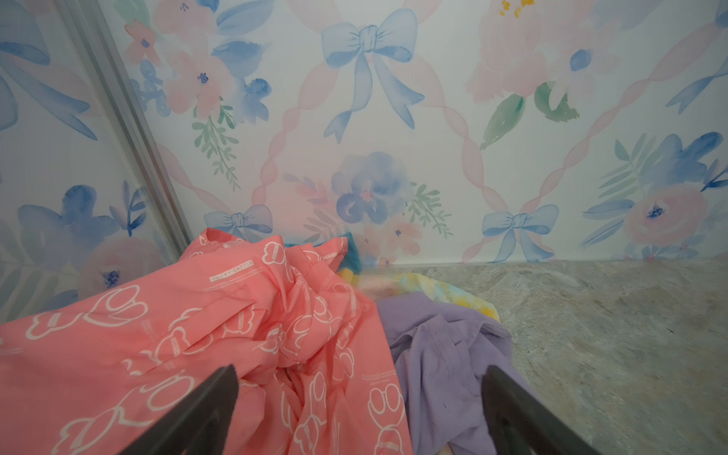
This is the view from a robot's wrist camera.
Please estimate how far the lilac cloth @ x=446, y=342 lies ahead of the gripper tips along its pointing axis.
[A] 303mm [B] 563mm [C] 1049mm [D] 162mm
D
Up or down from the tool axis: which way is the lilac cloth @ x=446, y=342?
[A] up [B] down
B
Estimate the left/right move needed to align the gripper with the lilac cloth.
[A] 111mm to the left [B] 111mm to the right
B
